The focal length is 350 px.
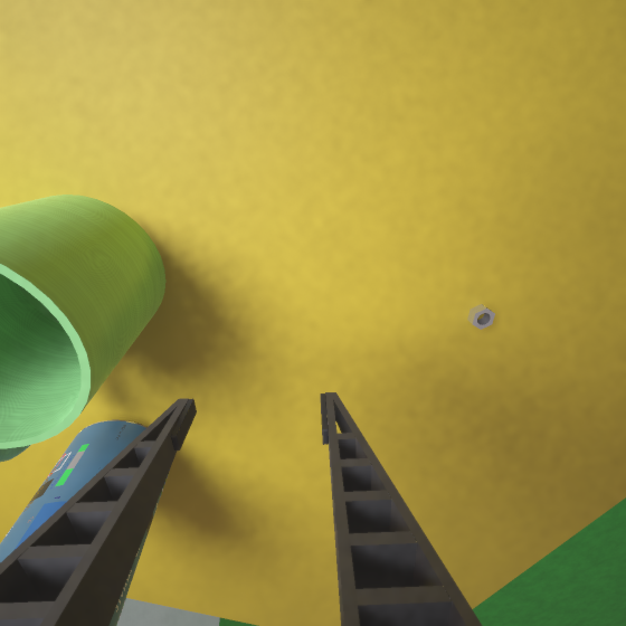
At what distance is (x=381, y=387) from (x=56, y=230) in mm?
199

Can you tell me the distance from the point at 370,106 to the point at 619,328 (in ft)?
0.724

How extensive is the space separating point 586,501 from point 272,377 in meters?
0.316

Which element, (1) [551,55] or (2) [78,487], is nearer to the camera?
(1) [551,55]

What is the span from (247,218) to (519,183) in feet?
0.482

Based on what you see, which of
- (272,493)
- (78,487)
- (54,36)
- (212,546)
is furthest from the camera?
(212,546)

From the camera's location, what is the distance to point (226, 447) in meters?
0.254

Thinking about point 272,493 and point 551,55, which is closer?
point 551,55

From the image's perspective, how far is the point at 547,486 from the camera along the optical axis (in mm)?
304

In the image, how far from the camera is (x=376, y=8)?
150 mm

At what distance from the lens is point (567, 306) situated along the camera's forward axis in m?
0.224

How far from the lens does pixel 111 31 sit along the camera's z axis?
0.481 feet

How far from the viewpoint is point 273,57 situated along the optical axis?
0.508ft

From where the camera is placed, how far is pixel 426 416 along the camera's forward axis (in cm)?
25.6

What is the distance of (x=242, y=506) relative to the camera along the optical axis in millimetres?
283

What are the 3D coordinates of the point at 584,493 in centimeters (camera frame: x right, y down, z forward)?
(24.2, 16.1, 31.2)

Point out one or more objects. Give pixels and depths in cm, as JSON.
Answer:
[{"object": "mug", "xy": [87, 296], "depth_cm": 12.2}, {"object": "nut", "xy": [484, 320], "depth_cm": 22.0}]

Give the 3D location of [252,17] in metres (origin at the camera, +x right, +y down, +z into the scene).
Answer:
(-0.026, -0.125, 0.148)
